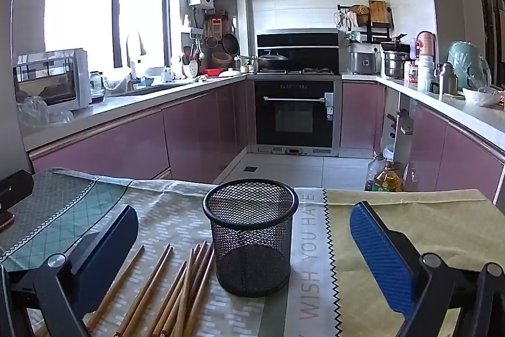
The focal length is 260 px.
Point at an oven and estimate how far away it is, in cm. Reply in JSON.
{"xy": [298, 113], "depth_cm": 243.0}
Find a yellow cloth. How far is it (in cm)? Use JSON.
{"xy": [454, 215], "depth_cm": 29.0}
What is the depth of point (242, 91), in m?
2.499
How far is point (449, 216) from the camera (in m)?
0.291
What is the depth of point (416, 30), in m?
1.653
